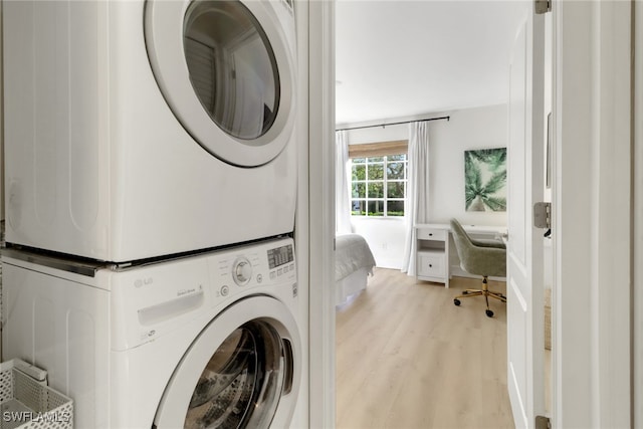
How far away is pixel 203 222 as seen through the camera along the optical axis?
2.41ft

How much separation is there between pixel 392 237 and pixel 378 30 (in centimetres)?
329

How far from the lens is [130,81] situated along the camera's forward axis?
58cm

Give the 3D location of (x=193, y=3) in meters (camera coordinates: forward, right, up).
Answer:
(0.72, -0.29, 0.48)

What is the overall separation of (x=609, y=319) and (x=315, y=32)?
4.41 ft

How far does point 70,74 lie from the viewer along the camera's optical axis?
64 centimetres

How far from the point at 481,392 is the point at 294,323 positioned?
1.52 metres

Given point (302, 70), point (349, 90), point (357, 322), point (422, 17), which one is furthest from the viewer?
point (349, 90)

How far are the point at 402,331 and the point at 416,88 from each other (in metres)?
2.61

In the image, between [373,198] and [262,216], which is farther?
[373,198]

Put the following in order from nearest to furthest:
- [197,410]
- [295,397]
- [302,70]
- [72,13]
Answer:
[72,13], [197,410], [295,397], [302,70]

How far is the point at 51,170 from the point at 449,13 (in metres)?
2.40

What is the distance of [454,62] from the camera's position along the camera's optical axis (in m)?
2.89

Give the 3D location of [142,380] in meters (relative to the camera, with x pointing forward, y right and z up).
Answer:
(0.59, -0.34, -0.31)

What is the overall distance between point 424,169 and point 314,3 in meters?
3.72

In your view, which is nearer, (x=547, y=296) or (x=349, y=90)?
(x=547, y=296)

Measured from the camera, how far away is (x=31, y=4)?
29.3 inches

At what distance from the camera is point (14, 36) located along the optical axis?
31.4 inches

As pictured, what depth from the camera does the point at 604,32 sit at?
2.75 feet

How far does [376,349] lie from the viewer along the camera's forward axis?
7.78 ft

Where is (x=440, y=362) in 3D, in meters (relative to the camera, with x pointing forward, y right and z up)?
(2.19, 0.83, -1.03)

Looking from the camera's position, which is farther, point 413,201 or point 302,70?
point 413,201

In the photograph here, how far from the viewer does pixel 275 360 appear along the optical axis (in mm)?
979
